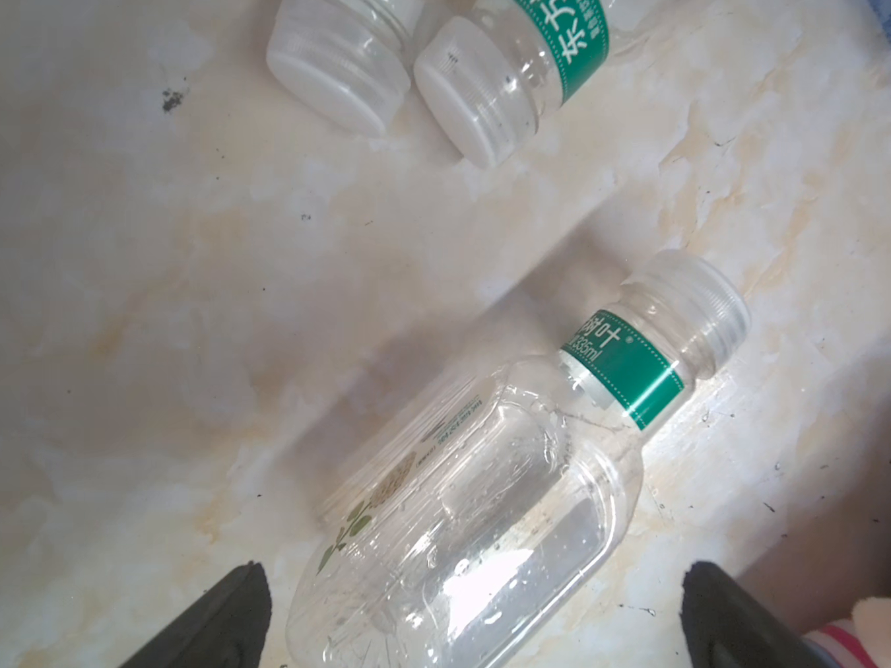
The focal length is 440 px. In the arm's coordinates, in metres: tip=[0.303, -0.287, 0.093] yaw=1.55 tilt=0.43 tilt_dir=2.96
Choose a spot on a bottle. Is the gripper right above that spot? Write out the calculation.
Bottle: at (439, 544)
Spot straight below the gripper: (459, 530)
Gap right in the picture: about -0.006 m
Gap up in the picture: about -0.004 m
Picture right, in the arm's axes = (cos(yaw), sin(yaw)) = (cos(1.55), sin(1.55)) = (0.021, 1.000)
Picture up, in the arm's axes = (-sin(yaw), cos(yaw)) = (-1.000, 0.021)
Move = gap right * picture right + gap up * picture up = -0.006 * (0.021, 1.000) + (-0.004) * (-1.000, 0.021) = (0.004, -0.006) m
Target = tip + move = (0.303, -0.287) + (0.004, -0.006) = (0.307, -0.293) m
Distance to move = sqrt(0.004^2 + (-0.006)^2) = 0.007 m
Lined up (within 0.02 m)? 0.007 < 0.02, so yes
